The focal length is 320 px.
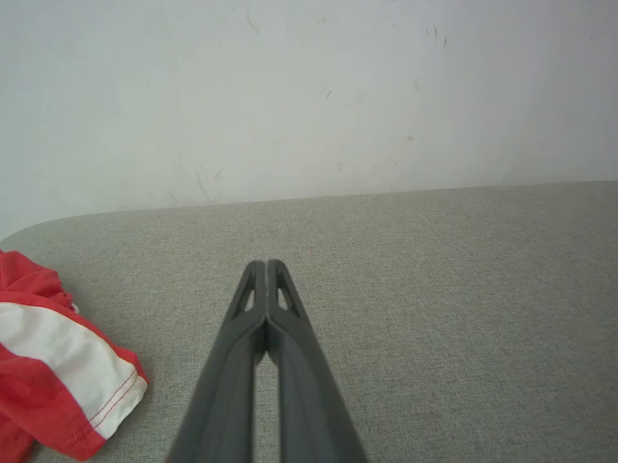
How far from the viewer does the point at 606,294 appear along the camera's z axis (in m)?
0.301

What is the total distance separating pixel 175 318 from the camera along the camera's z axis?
0.870ft

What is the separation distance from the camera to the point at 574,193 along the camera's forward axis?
1.612 feet

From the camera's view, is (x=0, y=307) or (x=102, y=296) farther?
(x=102, y=296)

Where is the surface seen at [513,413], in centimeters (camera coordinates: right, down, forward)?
(13.3, 11.9, 21.7)

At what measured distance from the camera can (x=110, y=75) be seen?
45.0cm

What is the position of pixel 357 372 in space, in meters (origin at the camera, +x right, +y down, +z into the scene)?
(0.034, 0.101, 0.232)

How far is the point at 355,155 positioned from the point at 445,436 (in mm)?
469

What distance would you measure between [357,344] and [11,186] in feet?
2.232

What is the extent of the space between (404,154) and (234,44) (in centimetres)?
35.2

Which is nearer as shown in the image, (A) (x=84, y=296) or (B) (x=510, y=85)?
(A) (x=84, y=296)

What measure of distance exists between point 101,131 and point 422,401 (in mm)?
584

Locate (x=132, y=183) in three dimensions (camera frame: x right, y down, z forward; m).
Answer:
(-0.331, -0.090, 0.560)

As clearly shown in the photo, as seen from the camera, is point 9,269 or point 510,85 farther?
point 510,85

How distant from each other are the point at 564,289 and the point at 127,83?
0.612 meters

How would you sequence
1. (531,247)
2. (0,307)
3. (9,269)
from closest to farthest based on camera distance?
1. (0,307)
2. (9,269)
3. (531,247)

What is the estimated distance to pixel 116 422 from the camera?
0.187m

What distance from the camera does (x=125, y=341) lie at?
24.6cm

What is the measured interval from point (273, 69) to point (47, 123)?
38.7cm

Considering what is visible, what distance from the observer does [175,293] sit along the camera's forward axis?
290 millimetres

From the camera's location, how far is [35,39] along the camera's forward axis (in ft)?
1.325

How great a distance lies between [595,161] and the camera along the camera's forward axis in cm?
67.0

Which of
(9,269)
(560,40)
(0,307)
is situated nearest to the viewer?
(0,307)
